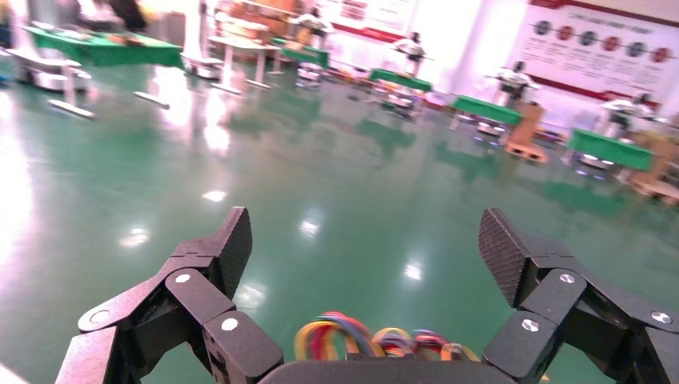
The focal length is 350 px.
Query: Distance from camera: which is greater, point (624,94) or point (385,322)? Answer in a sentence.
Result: In this photo, of point (624,94) and point (385,322), the more distant one is point (624,94).
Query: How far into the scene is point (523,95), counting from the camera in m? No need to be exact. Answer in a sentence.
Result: The distance between the lens and point (523,95) is 4.9 meters.
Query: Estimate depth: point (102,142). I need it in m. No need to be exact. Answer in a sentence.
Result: The distance from the camera to point (102,142) comes out to 2.6 meters.
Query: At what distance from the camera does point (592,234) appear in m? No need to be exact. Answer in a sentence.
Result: In camera coordinates, point (592,234) has a depth of 3.1 meters.
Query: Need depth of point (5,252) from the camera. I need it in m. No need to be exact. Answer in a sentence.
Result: Point (5,252) is at a depth of 1.5 meters.
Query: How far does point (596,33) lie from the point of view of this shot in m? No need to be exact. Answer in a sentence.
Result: Point (596,33) appears at a camera distance of 5.0 meters.
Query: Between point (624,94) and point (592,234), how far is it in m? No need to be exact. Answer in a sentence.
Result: In the real scene, point (592,234) and point (624,94) are separated by 3.5 meters, point to point.
